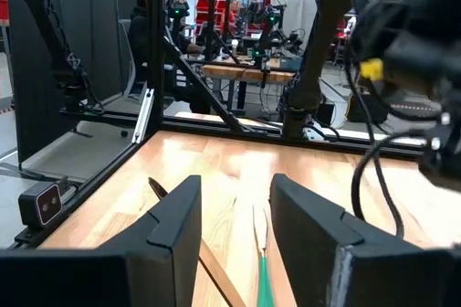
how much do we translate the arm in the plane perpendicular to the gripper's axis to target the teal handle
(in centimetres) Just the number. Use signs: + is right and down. [+5.9, +21.4]
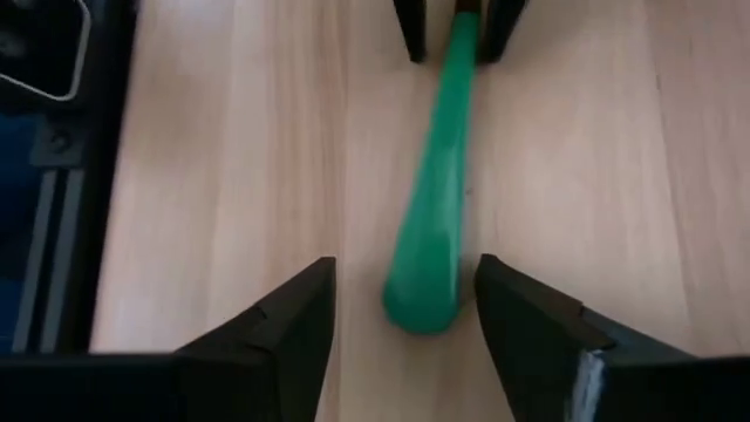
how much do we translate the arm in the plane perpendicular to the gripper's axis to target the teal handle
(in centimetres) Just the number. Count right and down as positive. [+0.3, +0.5]
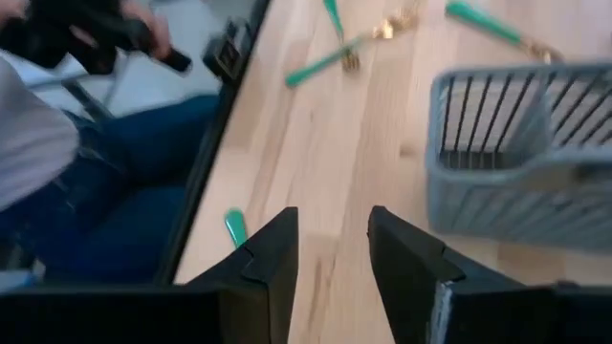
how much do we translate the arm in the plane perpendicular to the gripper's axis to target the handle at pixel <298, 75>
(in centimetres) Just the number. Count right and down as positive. [-2.0, -2.9]
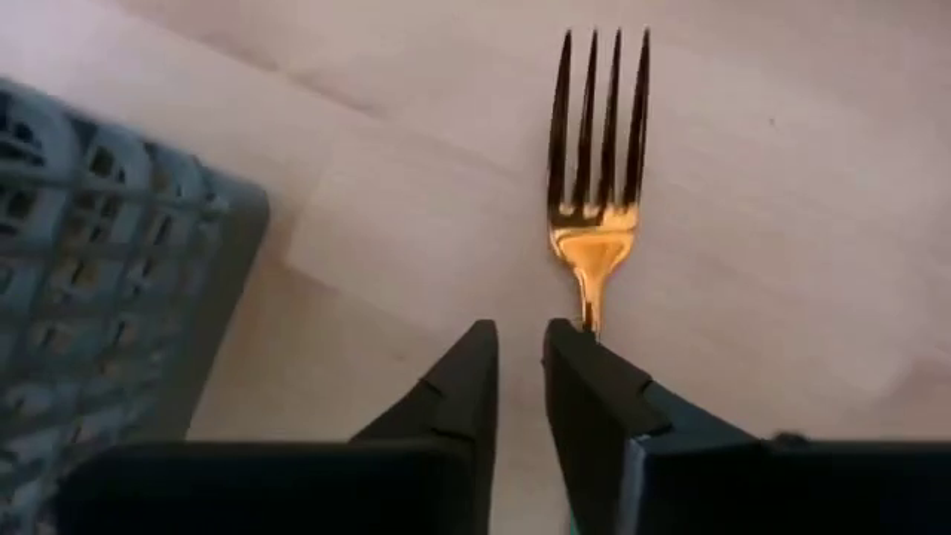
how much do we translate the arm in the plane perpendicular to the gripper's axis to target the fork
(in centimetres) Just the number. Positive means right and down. [+1.9, -2.3]
